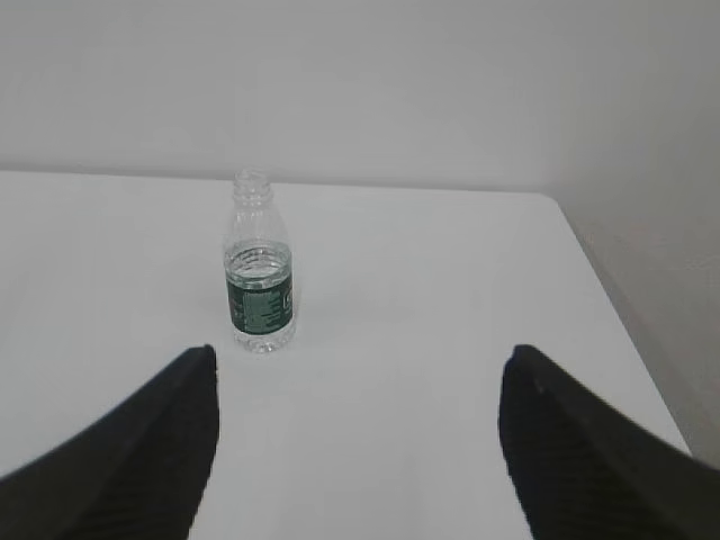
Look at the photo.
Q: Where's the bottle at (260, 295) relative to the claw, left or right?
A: left
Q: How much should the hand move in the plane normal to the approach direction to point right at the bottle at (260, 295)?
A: 78 mm to the left, 159 mm down
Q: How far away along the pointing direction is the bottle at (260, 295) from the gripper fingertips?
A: 319 mm
